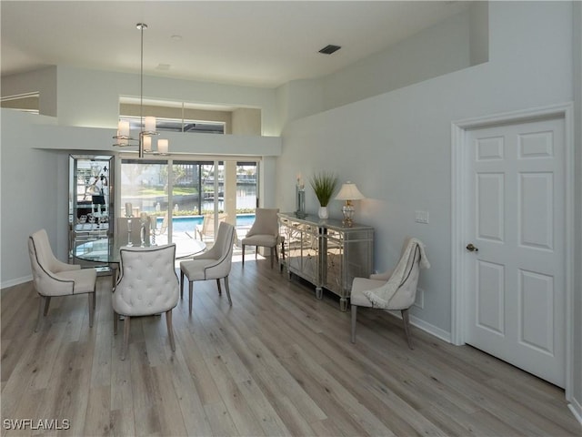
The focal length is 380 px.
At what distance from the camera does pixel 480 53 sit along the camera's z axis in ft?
12.6

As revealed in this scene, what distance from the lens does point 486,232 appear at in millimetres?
3307

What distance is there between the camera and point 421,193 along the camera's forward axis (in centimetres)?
389

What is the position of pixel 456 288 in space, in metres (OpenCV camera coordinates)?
(1.54, 0.65, 3.51)

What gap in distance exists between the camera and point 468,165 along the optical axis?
3432 mm

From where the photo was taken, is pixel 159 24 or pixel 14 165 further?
pixel 14 165

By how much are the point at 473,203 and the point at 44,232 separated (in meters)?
4.49

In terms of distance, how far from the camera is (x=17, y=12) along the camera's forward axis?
401cm

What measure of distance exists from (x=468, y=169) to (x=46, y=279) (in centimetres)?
423

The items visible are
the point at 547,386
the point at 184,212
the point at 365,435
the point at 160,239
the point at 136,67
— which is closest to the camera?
the point at 365,435

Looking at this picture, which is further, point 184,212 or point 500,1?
point 184,212

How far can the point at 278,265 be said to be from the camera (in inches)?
271

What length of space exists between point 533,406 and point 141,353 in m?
3.08

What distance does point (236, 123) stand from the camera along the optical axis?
24.1 ft

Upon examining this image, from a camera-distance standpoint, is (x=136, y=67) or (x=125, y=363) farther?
(x=136, y=67)

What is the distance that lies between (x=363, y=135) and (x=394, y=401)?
3.24 meters

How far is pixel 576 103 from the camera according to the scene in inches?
98.3

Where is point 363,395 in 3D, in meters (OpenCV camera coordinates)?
(0.52, 1.26, 2.68)

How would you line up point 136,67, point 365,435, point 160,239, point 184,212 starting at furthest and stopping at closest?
1. point 184,212
2. point 136,67
3. point 160,239
4. point 365,435

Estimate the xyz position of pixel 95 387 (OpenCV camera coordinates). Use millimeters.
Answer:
(-1444, 1243, 2768)

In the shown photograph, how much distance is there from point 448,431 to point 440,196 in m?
2.10

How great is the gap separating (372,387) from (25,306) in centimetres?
418

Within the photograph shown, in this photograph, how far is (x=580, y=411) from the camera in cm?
239
